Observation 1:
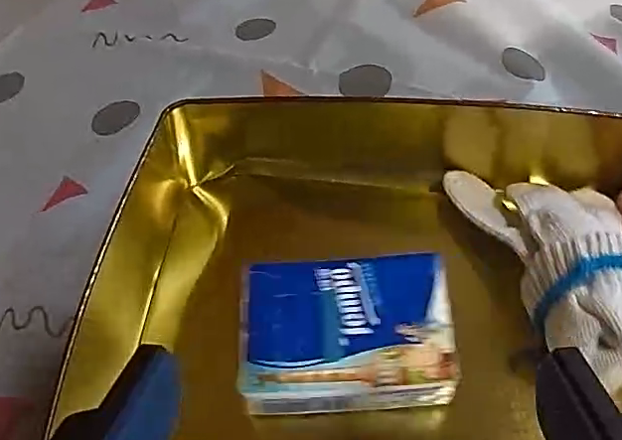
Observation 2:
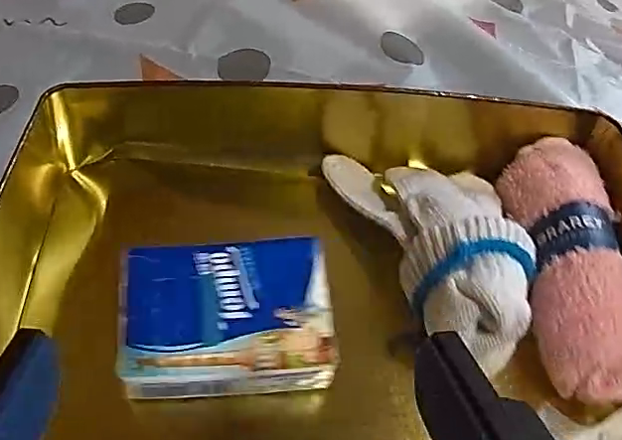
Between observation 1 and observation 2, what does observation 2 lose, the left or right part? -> left
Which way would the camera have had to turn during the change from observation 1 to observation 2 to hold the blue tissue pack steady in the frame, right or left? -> left
